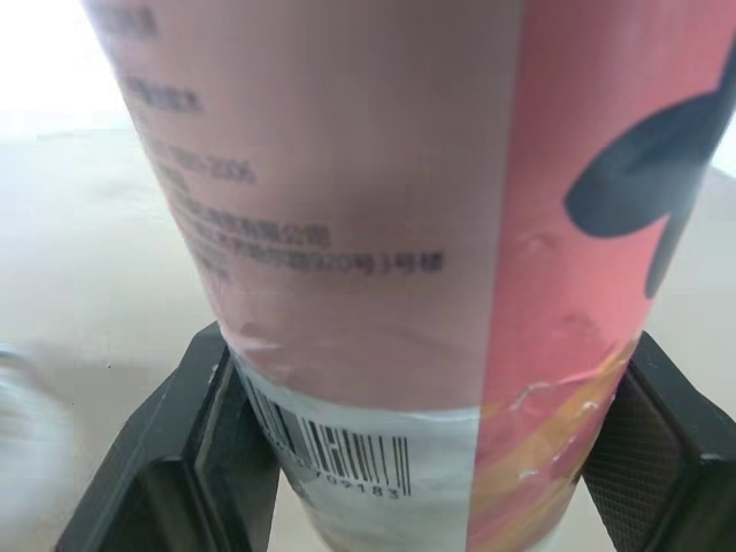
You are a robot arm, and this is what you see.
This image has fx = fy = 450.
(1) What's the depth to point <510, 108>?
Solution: 0.037 m
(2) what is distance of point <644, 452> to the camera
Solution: 0.061 m
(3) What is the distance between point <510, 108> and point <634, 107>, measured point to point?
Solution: 0.012 m
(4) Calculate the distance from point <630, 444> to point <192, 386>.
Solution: 0.062 m
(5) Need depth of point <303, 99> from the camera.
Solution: 0.037 m
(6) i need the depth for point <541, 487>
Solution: 0.062 m
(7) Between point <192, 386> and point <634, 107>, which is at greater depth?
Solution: point <192, 386>
